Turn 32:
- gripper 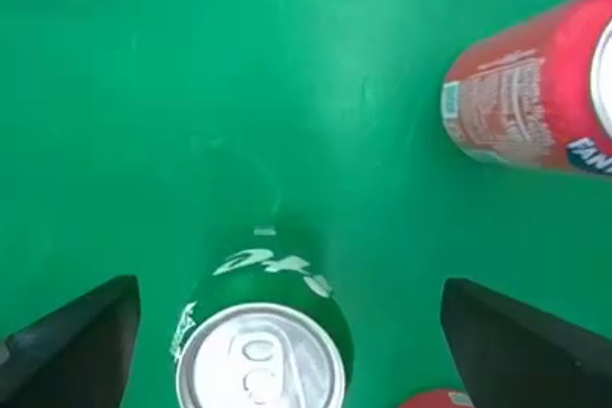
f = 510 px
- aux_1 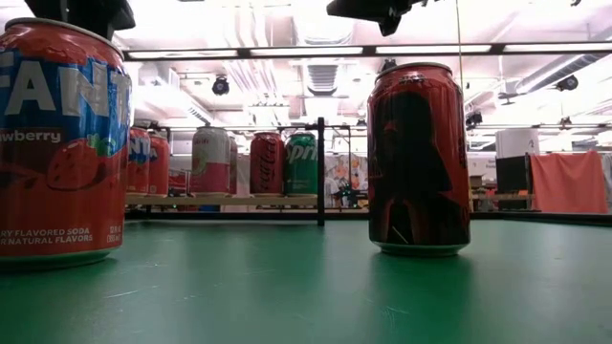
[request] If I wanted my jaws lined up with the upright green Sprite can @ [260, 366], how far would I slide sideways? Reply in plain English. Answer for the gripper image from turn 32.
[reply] For the fingers to line up with the upright green Sprite can @ [260, 366], the hand should shift 0.6 cm to the left.
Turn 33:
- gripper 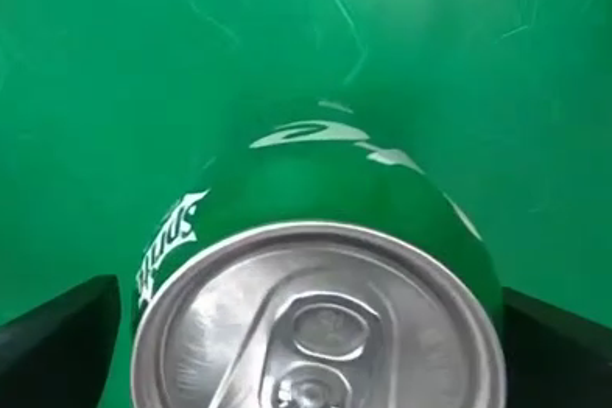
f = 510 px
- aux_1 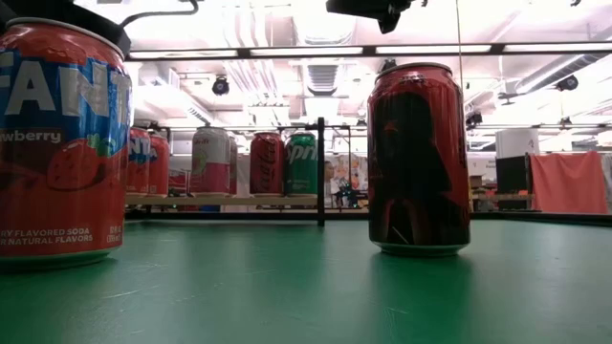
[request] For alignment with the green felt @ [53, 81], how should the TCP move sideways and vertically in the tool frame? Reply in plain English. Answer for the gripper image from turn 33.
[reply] For the TCP to aim directly at the green felt @ [53, 81], the required in-plane correction is 8.1 cm to the left and 3.7 cm up.
